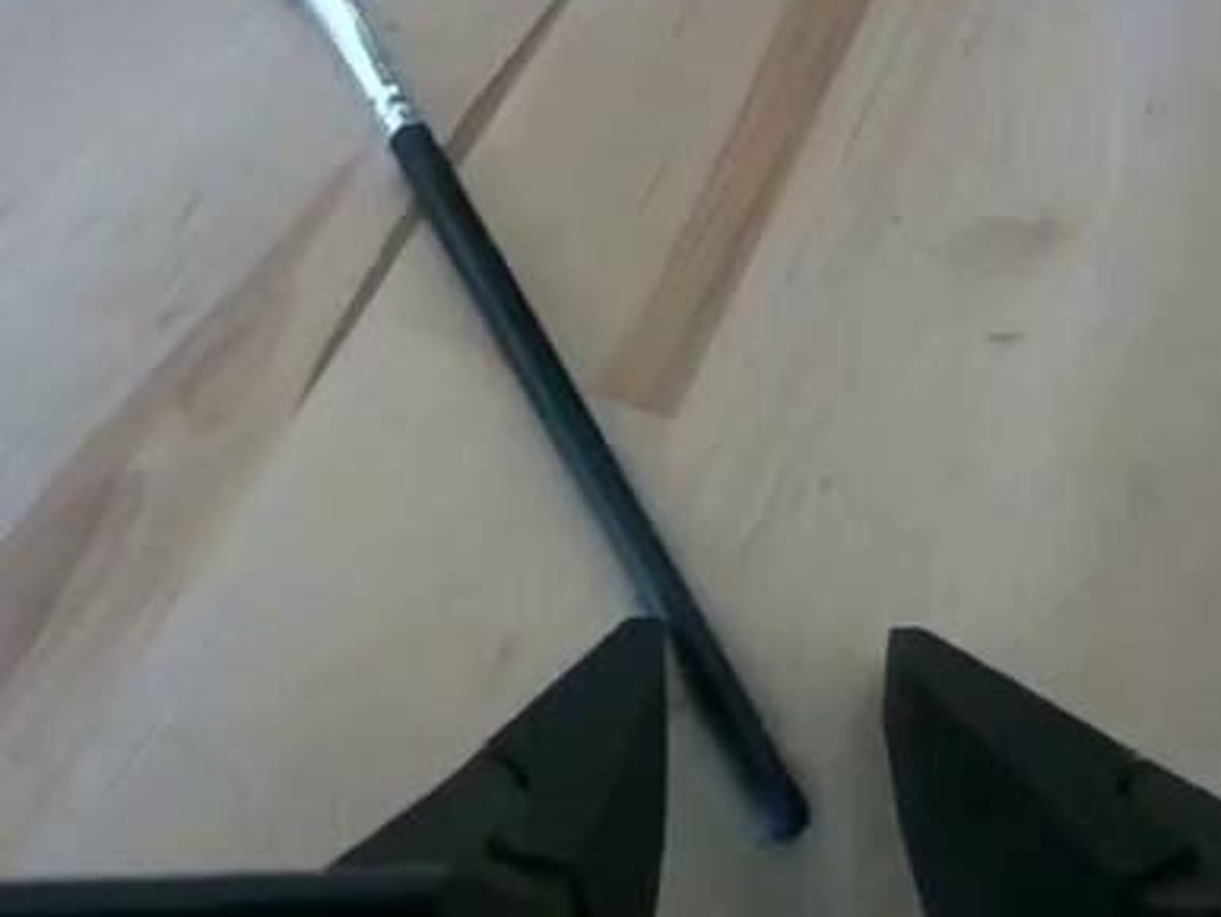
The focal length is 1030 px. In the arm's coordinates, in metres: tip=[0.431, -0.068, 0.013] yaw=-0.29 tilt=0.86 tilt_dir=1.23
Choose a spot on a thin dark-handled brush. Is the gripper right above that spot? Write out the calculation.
Thin dark-handled brush: at (502, 290)
Where the gripper would land: (785, 678)
Offset right in the image ~ -0.034 m
Offset up in the image ~ 0.048 m
Image right, in the arm's axes = (cos(yaw), sin(yaw)) = (cos(-0.29), sin(-0.29)) = (0.958, -0.286)
Image up, in the arm's axes = (-sin(yaw), cos(yaw)) = (0.286, 0.958)
Move = offset right * image right + offset up * image up = -0.034 * (0.958, -0.286) + 0.048 * (0.286, 0.958) = (-0.019, 0.056) m
New position = tip + move = (0.431, -0.068) + (-0.019, 0.056) = (0.412, -0.012) m
Length of the move = sqrt((-0.019)**2 + 0.056**2) = 0.059 m
Lined up (within 0.02 m)? 0.059 >= 0.02, so no
